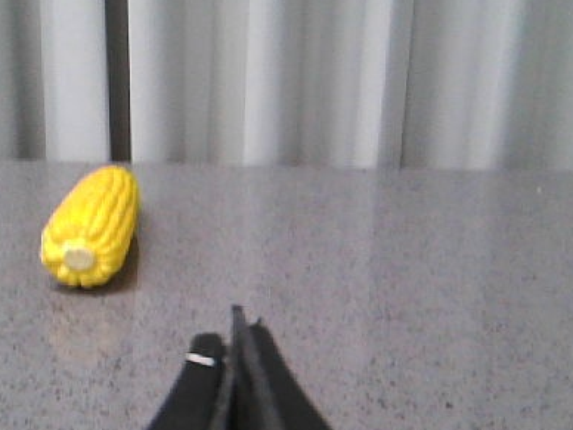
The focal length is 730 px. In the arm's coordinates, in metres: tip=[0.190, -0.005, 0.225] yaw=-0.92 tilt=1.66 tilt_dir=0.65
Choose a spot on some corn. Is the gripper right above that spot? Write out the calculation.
Corn: at (90, 226)
Going straight down, the gripper lands: below the image
Offset right in the image: about -0.085 m
Offset up in the image: about 0.301 m
Image right, in the arm's axes = (cos(yaw), sin(yaw)) = (cos(-0.92), sin(-0.92)) = (0.606, -0.796)
Image up, in the arm's axes = (-sin(yaw), cos(yaw)) = (0.796, 0.606)
Move = offset right * image right + offset up * image up = -0.085 * (0.606, -0.796) + 0.301 * (0.796, 0.606) = (0.188, 0.250) m
Goal = tip + move = (0.190, -0.005) + (0.188, 0.250) = (0.378, 0.245) m
Distance to move = sqrt(0.188^2 + 0.250^2) = 0.313 m
Lined up (within 0.02 m)? 0.313 >= 0.02, so no
